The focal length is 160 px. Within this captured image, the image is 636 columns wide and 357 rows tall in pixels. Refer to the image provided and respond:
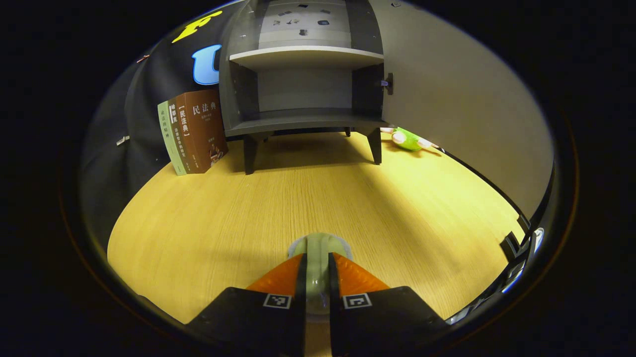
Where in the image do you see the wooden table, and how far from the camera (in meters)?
[223,212], 0.257 meters

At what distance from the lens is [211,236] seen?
0.679 feet

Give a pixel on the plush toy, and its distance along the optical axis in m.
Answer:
[408, 139], 0.425 m

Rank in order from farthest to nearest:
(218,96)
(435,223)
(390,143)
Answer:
1. (390,143)
2. (218,96)
3. (435,223)

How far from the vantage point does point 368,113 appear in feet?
1.27

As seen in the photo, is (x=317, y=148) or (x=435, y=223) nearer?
(x=435, y=223)

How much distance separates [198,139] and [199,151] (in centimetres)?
4.2

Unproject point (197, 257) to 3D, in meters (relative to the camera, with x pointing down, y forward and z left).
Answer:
(0.136, 0.167, 0.187)

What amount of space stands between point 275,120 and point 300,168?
0.14 meters

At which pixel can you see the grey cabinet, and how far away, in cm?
(303,84), 46.0 cm

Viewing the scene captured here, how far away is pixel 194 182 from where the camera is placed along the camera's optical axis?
0.35 meters

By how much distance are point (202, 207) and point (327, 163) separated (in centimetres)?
32.3

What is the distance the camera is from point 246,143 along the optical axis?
0.33 metres

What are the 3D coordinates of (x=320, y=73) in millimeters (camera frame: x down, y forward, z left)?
(-429, 441, -13)

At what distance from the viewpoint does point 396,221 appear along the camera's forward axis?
0.23 metres

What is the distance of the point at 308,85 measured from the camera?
465 mm

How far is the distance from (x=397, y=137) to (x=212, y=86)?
78.8cm

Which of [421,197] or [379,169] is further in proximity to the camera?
[379,169]

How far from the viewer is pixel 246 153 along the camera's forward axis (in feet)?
1.16

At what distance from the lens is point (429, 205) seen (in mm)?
256
